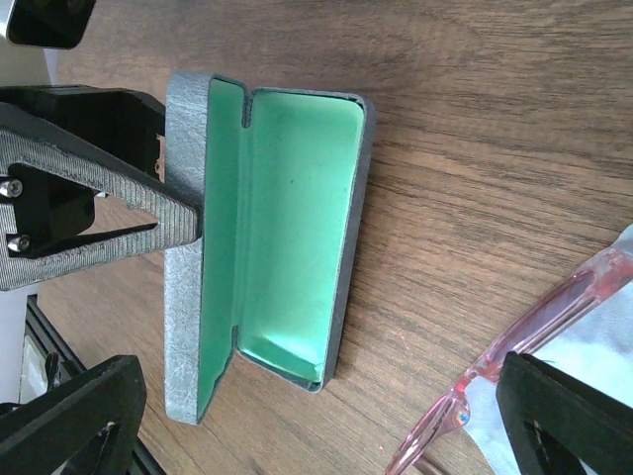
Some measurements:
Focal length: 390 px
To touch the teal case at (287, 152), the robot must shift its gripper 0.02 m to the left, 0.03 m up and 0.13 m forward.
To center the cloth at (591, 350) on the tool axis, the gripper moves 0.10 m to the right and 0.03 m down.
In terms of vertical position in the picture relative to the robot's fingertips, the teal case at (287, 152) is further up.
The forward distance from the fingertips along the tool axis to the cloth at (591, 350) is 0.04 m.
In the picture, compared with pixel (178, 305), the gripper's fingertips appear lower.
